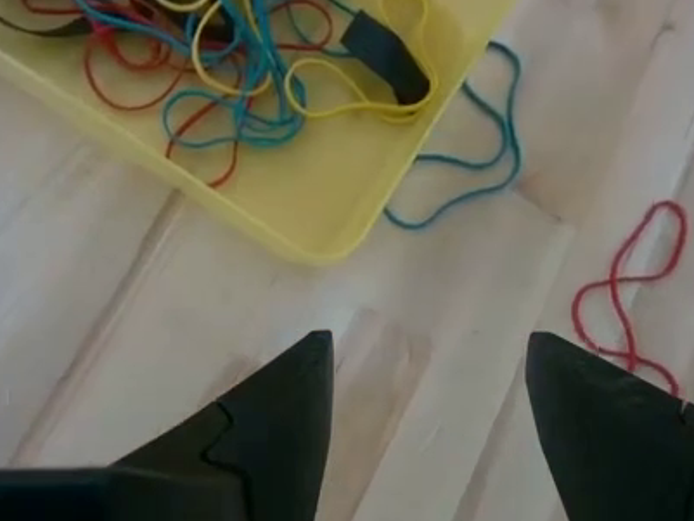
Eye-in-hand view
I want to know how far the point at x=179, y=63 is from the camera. About 27.4 centimeters
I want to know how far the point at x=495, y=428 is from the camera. About 27.3 centimeters
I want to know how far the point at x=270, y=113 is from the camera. About 28.2 centimeters
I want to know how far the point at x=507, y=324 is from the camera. About 28.3 centimeters
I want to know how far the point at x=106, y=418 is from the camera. About 24.8 centimeters
